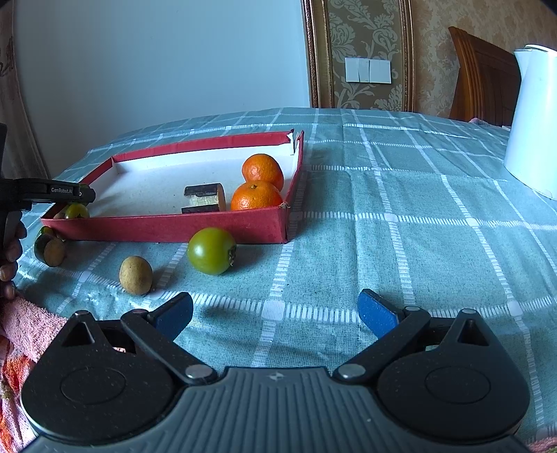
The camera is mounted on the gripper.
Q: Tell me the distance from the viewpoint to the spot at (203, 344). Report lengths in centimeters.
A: It's roughly 14 centimeters from the lens.
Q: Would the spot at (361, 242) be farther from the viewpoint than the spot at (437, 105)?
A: no
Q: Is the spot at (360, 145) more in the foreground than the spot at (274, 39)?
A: yes
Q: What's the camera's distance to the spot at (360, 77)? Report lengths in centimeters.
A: About 74 centimeters.
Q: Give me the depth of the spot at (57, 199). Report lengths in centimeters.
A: Its depth is about 19 centimeters.
